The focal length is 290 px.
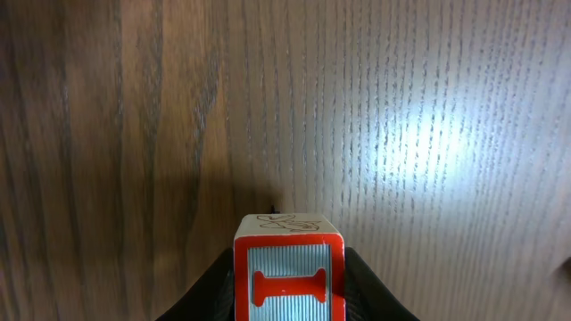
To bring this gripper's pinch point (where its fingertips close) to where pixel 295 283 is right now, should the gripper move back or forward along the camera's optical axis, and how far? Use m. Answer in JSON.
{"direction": "back", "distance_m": 0.019}

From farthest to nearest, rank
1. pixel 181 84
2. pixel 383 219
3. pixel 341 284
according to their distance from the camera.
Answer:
pixel 383 219 > pixel 181 84 > pixel 341 284

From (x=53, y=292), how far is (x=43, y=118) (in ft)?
0.239

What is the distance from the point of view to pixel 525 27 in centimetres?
12.2

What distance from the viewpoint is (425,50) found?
118 millimetres

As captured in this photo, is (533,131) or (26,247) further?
(533,131)

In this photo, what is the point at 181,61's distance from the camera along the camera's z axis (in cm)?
10.6

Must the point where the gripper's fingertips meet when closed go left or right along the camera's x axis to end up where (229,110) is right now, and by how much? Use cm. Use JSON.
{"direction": "left", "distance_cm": 2.2}

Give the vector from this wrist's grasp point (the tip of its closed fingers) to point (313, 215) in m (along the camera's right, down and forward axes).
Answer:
(0.010, -0.014, 0.010)

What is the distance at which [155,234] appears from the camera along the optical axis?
0.394ft

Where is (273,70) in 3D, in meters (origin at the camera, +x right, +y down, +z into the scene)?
(-0.006, -0.035, 0.112)

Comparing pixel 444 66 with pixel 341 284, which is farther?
pixel 444 66

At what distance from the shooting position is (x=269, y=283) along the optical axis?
7.6 cm

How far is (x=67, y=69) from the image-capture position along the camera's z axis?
0.102 metres

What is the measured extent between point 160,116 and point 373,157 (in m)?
0.089

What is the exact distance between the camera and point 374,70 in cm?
11.7

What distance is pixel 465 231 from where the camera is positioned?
0.465 feet

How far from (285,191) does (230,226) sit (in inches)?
1.11

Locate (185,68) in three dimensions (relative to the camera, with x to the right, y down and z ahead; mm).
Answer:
(-38, -34, 107)

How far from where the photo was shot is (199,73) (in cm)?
10.8

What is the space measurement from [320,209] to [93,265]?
0.322ft

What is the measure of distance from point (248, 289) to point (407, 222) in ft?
0.295

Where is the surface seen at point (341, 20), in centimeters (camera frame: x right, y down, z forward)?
(2.1, -5.4, 11.1)

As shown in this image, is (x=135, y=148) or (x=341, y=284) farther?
(x=135, y=148)

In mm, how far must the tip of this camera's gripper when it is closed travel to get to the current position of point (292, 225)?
16

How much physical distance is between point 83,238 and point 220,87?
8.3cm

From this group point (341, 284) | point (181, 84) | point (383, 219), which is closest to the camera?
point (341, 284)
